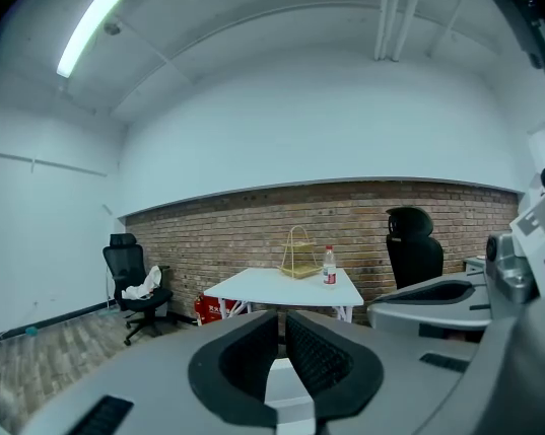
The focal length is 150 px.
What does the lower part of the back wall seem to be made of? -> It seems to be made of brick.
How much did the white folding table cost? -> I can't tell the table's price from the photo.
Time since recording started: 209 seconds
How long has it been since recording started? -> 209 seconds
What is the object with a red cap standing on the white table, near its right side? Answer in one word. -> Bottle
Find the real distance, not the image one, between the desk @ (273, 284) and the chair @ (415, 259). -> Somewhere around 76.9 centimetres.
